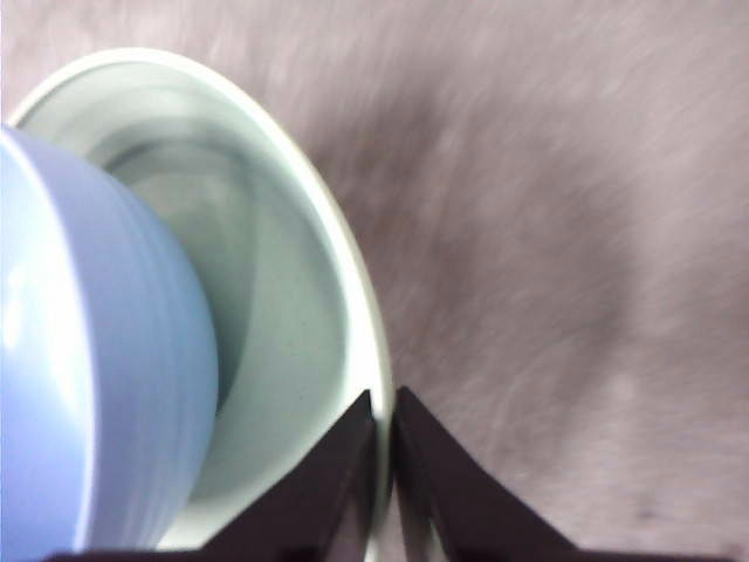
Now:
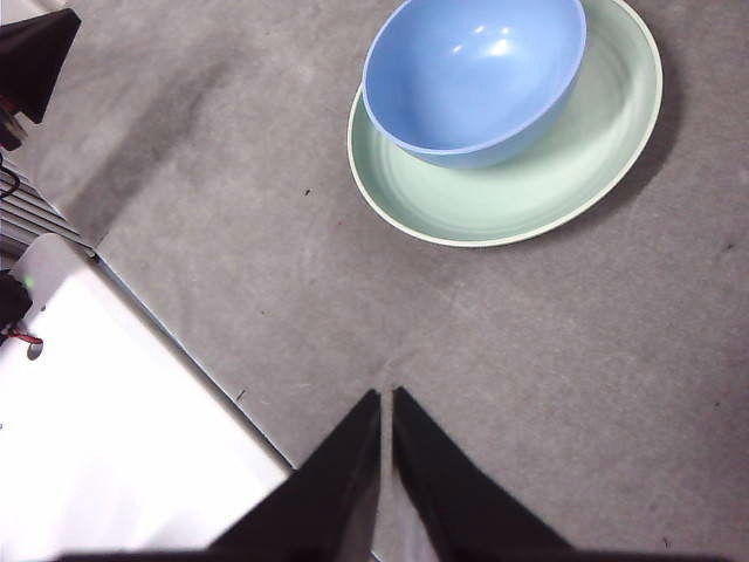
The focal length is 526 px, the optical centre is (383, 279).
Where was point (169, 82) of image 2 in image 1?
out of view
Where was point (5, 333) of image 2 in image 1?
out of view
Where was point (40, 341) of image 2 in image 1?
out of view
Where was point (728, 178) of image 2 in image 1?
[593, 395]
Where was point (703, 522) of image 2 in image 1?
out of view
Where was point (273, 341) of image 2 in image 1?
out of view
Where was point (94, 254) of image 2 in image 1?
out of view
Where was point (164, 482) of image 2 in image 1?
out of view
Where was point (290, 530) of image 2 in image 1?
on the gripper
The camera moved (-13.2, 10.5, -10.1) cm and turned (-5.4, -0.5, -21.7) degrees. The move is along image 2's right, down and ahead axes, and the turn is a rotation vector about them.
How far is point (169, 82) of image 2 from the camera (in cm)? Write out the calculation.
In image 1: out of view, so can't triangulate
Depth by eye: about 51.5 cm
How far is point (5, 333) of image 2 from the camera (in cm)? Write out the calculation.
In image 1: out of view, so can't triangulate
Depth by eye: about 46.8 cm
